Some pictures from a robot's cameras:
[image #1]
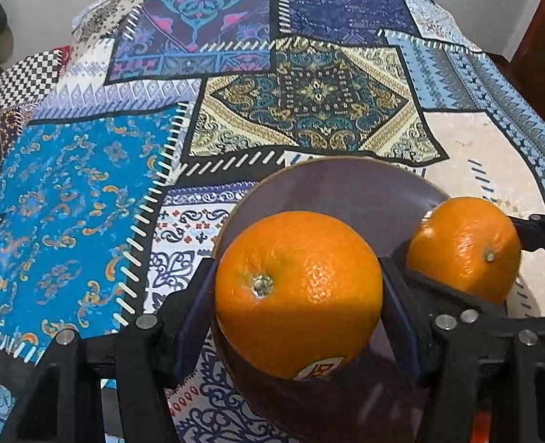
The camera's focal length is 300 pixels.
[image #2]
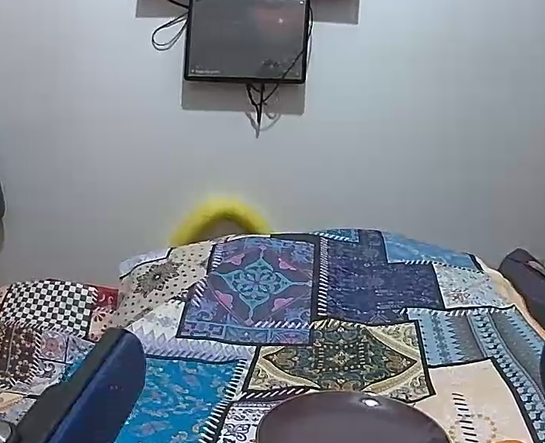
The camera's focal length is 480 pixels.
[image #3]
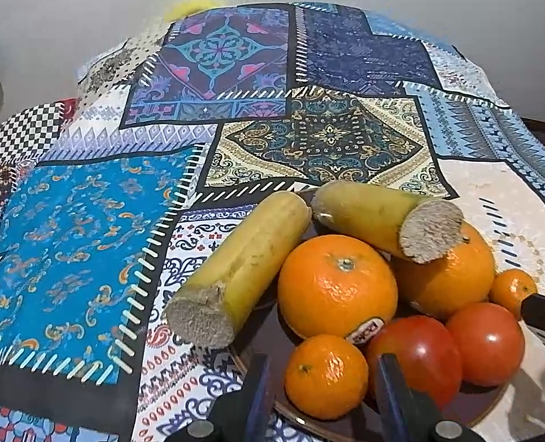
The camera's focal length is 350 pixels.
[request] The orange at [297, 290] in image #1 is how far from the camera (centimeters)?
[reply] 9.2 cm
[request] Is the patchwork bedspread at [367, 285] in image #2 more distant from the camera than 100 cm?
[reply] no
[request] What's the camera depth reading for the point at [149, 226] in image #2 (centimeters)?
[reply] 166.3 cm
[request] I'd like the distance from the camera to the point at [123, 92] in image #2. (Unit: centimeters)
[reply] 154.3 cm
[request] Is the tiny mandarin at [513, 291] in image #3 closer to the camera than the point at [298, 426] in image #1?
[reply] no
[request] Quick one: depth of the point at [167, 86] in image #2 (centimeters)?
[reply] 154.5 cm
